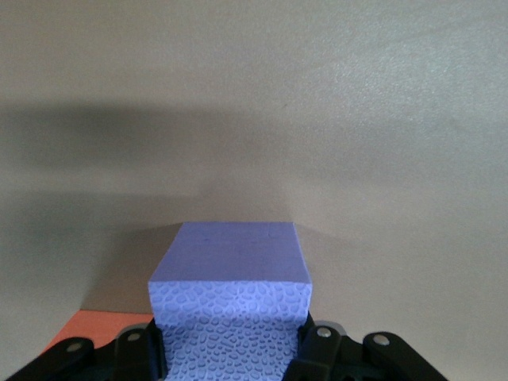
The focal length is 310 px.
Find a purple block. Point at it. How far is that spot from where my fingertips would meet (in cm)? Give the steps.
Where the fingertips would meet: at (235, 303), depth ~ 16.4 cm
Purple block: at (230, 287), depth ~ 11.1 cm
Ahead = object depth - fingertip depth = 11.1 - 16.4 = -5.3 cm
Right of the fingertips ~ 0.2 cm
Down from the fingertips ~ -2.5 cm
Distance = sqrt(ahead**2 + right**2 + down**2) = sqrt((-5.3)**2 + 0.2**2 + (-2.5)**2) = 5.9 cm
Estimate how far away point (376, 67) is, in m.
0.144
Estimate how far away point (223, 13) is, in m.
0.139
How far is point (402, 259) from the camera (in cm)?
17.2
